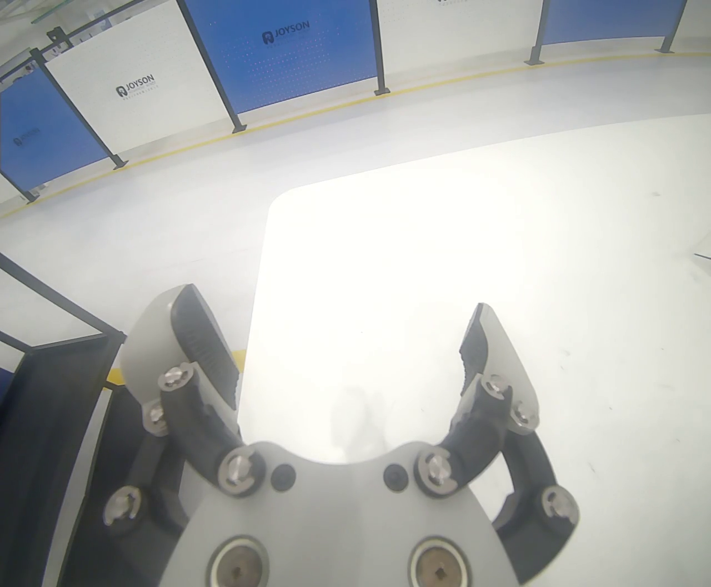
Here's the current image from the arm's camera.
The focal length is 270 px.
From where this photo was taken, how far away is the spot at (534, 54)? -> 2.21 m
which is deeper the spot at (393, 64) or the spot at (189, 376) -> The spot at (393, 64)
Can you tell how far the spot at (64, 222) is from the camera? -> 2.24 m
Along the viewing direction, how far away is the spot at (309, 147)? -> 2.05 m
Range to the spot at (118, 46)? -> 1.97 m
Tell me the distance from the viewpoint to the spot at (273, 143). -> 2.22 m
